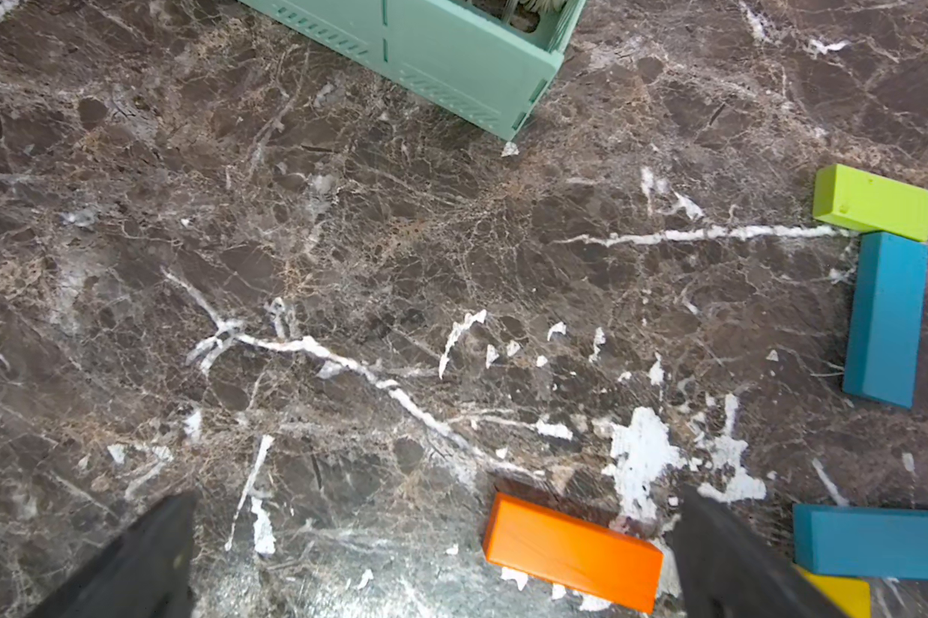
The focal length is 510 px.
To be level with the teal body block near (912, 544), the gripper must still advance 107 mm.
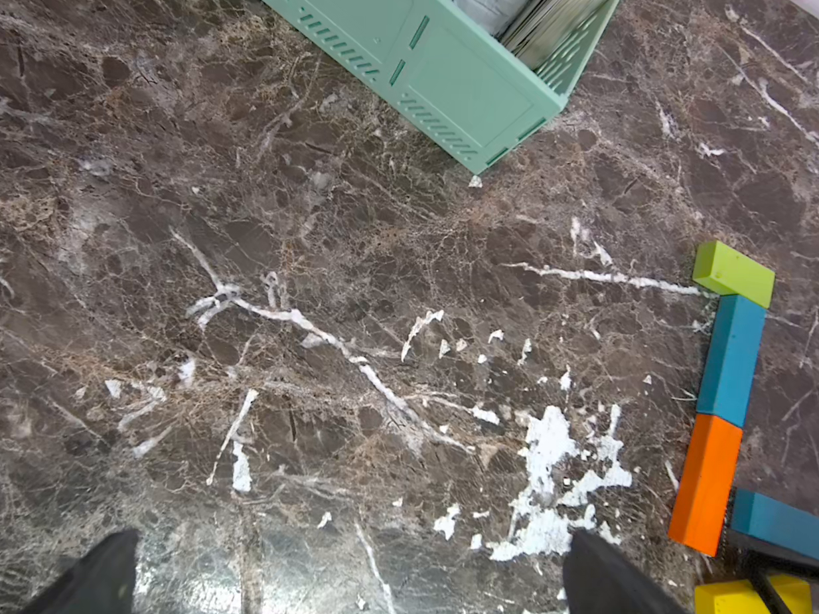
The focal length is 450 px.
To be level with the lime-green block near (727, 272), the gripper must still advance 252 mm.
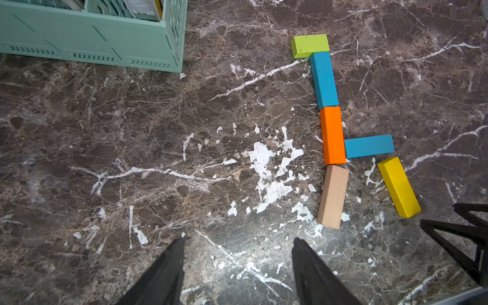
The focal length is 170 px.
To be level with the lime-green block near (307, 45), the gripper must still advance 273 mm.
